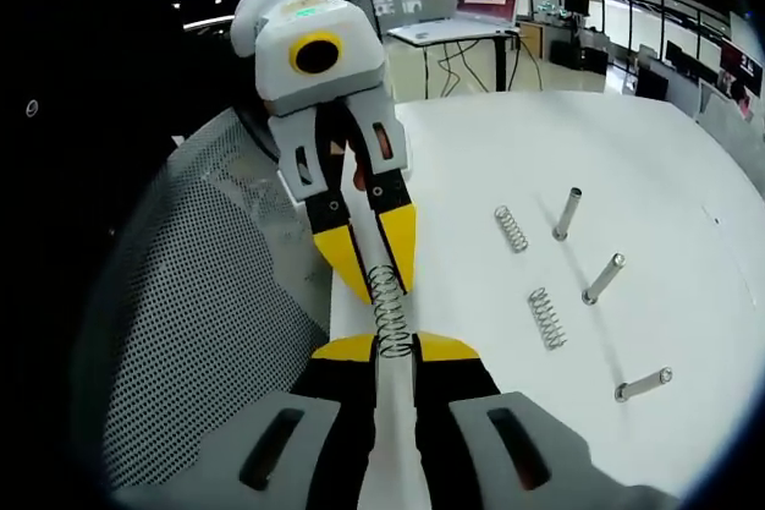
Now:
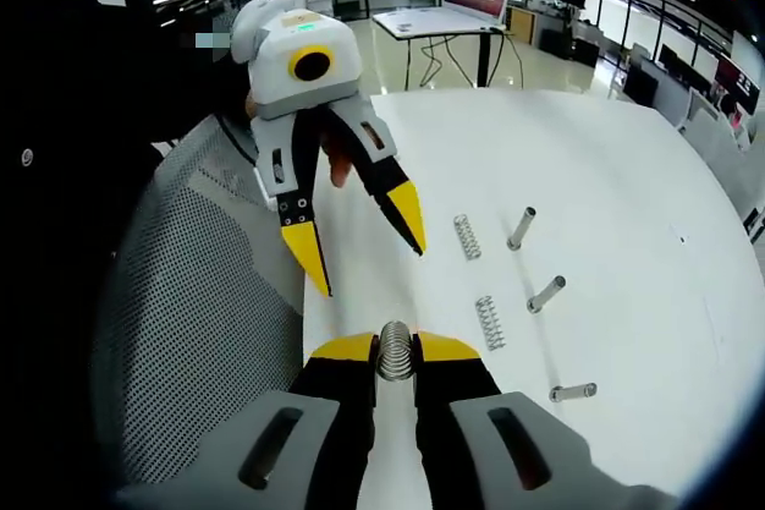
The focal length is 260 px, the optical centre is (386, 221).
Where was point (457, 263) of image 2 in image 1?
[503, 257]
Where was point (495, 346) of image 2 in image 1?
[555, 344]
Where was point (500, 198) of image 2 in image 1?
[538, 190]
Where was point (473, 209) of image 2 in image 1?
[512, 201]
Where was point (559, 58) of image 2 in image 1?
[570, 68]
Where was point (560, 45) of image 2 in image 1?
[570, 56]
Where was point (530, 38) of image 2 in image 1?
[541, 52]
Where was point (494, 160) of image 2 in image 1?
[526, 155]
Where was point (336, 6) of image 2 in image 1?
hidden
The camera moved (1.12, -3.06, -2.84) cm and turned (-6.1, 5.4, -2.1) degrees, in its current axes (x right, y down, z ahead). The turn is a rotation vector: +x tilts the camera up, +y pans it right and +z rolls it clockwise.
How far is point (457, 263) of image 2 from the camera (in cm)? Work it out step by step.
Same point in image 1: (503, 257)
Lens distortion: too large to triangulate
Estimated depth ≈ 25.6 cm
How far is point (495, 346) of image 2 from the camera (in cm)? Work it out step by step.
Same point in image 1: (555, 344)
Lens distortion: too large to triangulate
Estimated depth ≈ 19.7 cm
